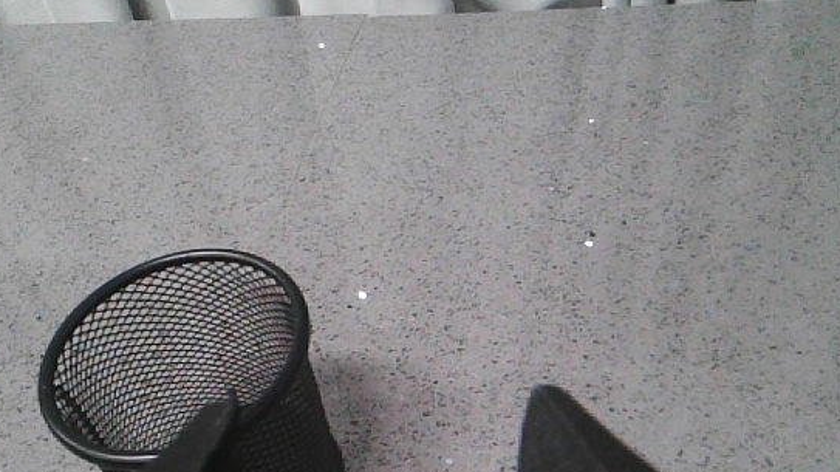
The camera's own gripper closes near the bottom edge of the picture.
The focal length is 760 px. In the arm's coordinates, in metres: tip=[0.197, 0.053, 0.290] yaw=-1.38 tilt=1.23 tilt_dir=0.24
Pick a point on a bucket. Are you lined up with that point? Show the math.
Bucket: pixel (181, 375)
Spot straight below the gripper: below the picture
Gap right in the picture ≈ -0.103 m
Gap up in the picture ≈ 0.139 m
Picture right, in the arm's axes = (cos(yaw), sin(yaw)) = (cos(-1.38), sin(-1.38)) = (0.190, -0.982)
Picture up, in the arm's axes = (-sin(yaw), cos(yaw)) = (0.982, 0.190)
Move = gap right · picture right + gap up · picture up = -0.103 · (0.190, -0.982) + 0.139 · (0.982, 0.190) = (0.117, 0.128) m
Target = tip + move = (0.197, 0.053) + (0.117, 0.128) = (0.314, 0.181) m
Length of the move = √(0.117² + 0.128²) = 0.173 m
Lined up (within 0.02 m)? 0.173 ≥ 0.02, so no
